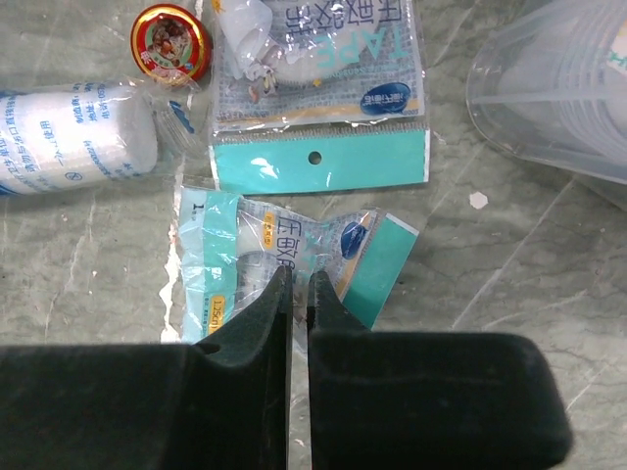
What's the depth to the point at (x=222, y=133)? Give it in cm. around 13.9 centimetres
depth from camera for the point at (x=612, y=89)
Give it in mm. around 77 millimetres
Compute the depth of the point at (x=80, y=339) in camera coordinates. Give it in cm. around 16.9 centimetres
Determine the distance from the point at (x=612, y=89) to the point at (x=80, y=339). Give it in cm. around 20.4 centimetres
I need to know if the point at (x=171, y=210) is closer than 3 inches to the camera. no
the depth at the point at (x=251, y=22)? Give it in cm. around 11.8 centimetres
